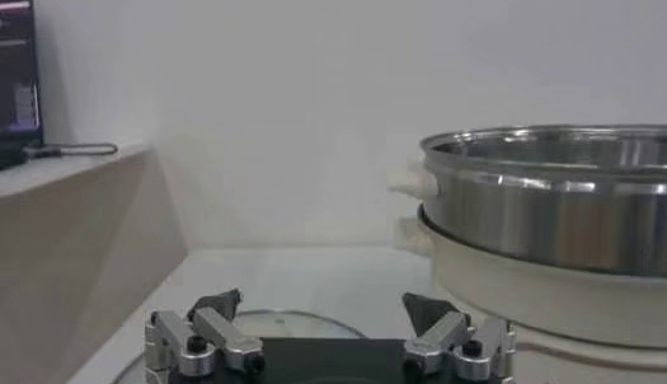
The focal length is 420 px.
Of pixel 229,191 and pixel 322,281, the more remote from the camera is pixel 229,191.
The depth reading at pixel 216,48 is sixty-eight centimetres.
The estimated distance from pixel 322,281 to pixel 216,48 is forty-one centimetres.
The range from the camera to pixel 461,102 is sixty-nine centimetres.
